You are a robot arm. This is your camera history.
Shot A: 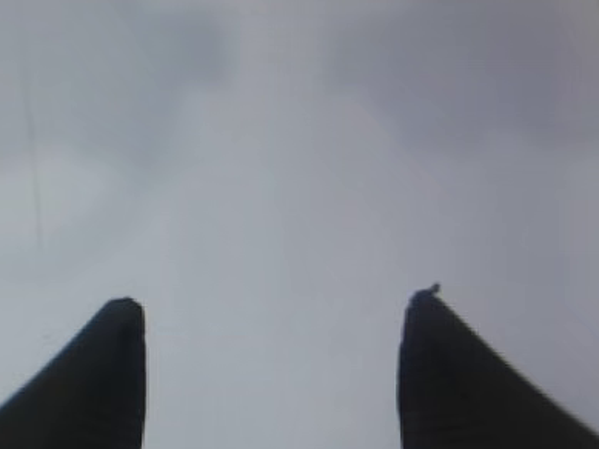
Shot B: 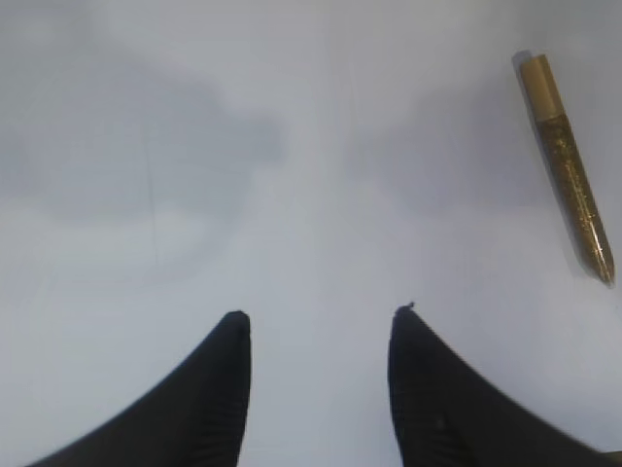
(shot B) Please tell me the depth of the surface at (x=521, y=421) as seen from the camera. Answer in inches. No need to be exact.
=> about 3 inches
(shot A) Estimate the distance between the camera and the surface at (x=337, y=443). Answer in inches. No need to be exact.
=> about 10 inches
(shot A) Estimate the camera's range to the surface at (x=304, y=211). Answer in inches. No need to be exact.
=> about 10 inches
